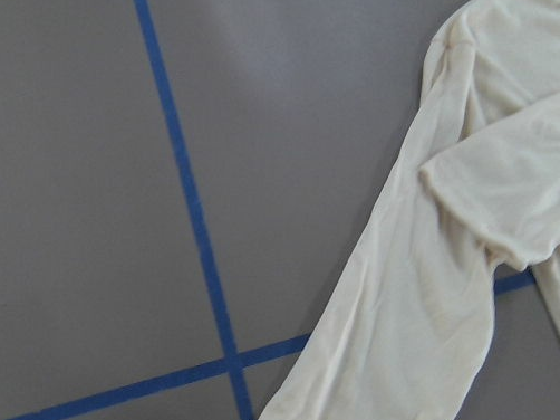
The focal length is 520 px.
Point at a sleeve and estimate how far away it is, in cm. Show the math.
Pixel: (511, 180)
Edges: (498, 120), (559, 242)
Apparent size = √((559 − 498)² + (242 − 120)²) = 136 px
Actual size ≈ 9.9 cm
Depth = focal length × actual size ÷ apparent size = 520 × 9.9 ÷ 136 = 37.9 cm
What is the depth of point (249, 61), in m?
0.401
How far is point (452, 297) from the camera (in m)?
0.357
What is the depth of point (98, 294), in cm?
36.1
